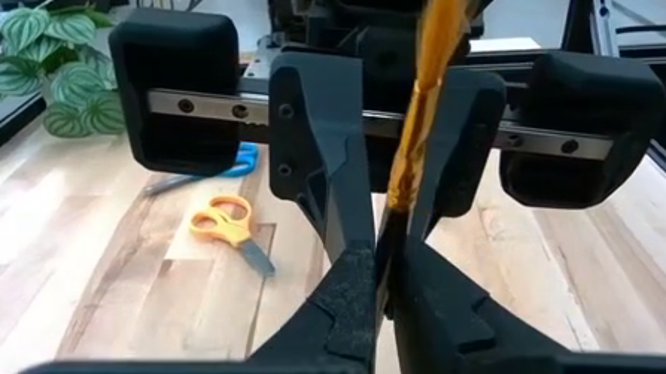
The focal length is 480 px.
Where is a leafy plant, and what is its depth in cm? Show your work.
Location: (48, 63)
Endpoints: (39, 7), (56, 135)
Span in pixels = √((56 - 39)² + (135 - 7)²) = 129 px
Physical span ≈ 15.4 cm
Depth = focal length · physical span / span in pixels = 480 · 15.4 / 129 = 57.3 cm
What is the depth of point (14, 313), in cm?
35.1
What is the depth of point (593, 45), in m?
0.584
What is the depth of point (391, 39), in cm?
17.0
